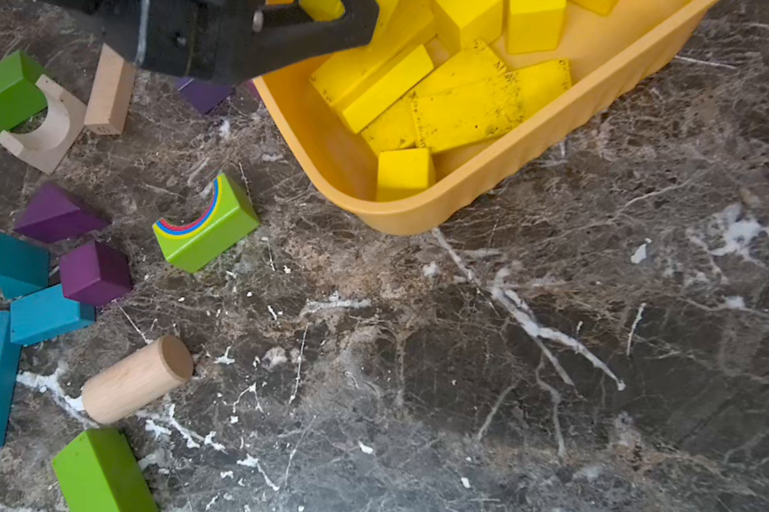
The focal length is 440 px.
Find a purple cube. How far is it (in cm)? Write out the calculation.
Pixel: (97, 283)
Edge pixels: (89, 243), (100, 305)
Size in the image = √((100 − 89)² + (305 − 243)²) = 63 px
Actual size ≈ 4.1 cm
Depth = focal length × actual size ÷ size in the image = 440 × 4.1 ÷ 63 = 28.6 cm
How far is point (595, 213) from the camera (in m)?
0.250
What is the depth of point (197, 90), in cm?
31.1
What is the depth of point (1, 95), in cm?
34.9
